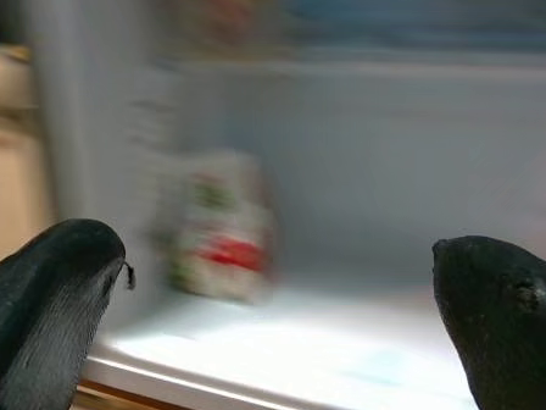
Operator: the spot at pixel 238,322 vs the spot at pixel 33,149, which is further away
Robot: spot at pixel 238,322
Operator: Does the camera see the spot at pixel 3,138 at a greater distance than the spot at pixel 179,206?
Robot: yes
Operator: How much is the distance from the spot at pixel 152,20 to the carton at 216,226 in mm?
Robot: 166
Operator: How far is the spot at pixel 179,204 from me, looking through this camera in mm?
Robot: 400
